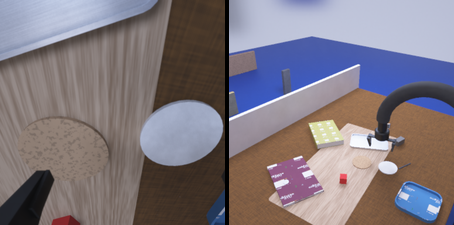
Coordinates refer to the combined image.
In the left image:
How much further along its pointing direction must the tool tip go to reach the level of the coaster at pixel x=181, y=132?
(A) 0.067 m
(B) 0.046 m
A

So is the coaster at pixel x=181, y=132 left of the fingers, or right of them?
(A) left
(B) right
B

